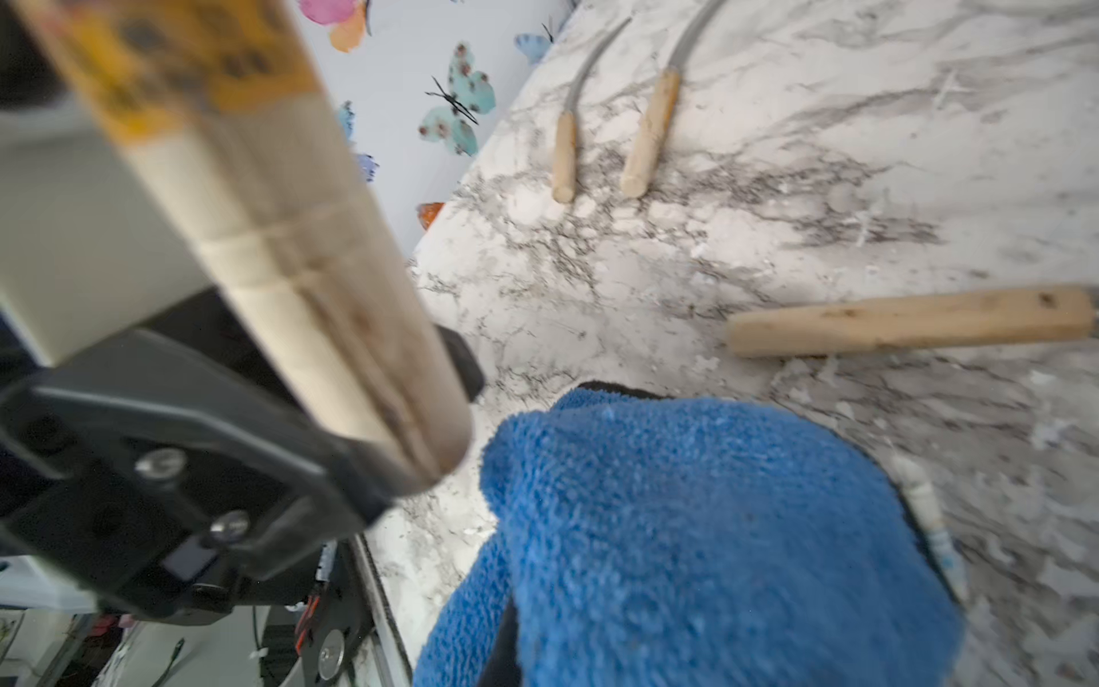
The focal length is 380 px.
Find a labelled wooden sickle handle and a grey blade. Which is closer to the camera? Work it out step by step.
Labelled wooden sickle handle: pixel (864, 320), depth ≈ 17.8 cm
Grey blade: pixel (585, 67), depth ≈ 48.8 cm
Compare the depths: 17.8 < 48.8
Closer: labelled wooden sickle handle
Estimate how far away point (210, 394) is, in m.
0.07
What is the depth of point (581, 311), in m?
0.32
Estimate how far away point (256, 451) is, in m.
0.06
